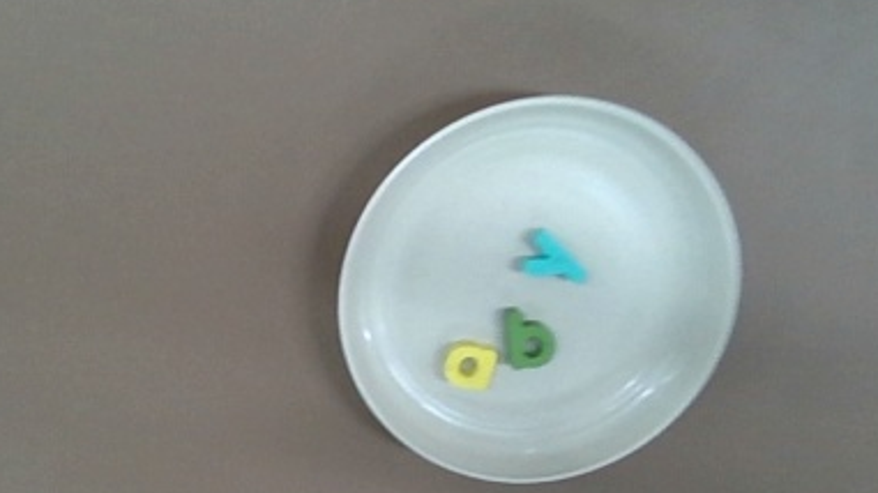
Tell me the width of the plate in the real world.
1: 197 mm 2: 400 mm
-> 1
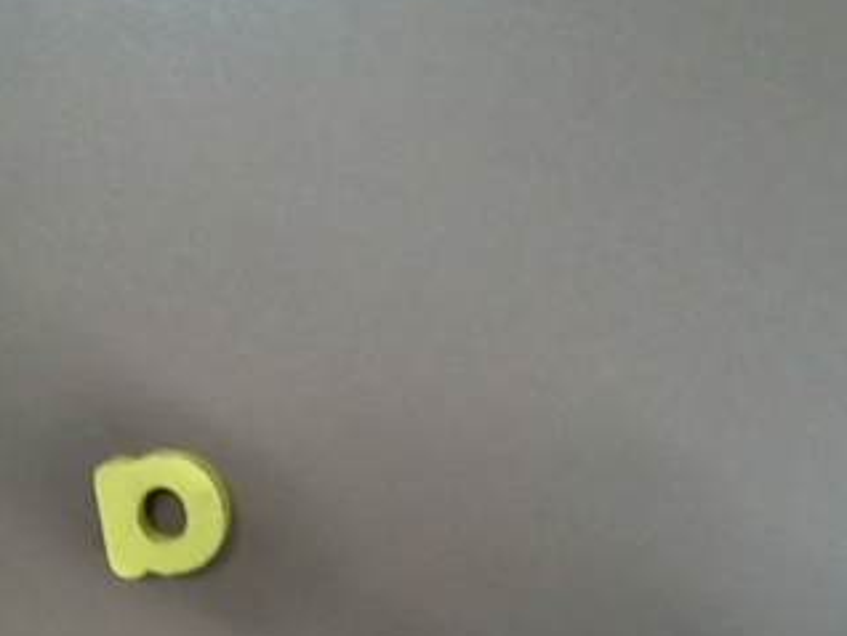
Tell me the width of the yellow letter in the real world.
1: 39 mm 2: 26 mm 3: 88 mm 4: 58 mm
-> 2
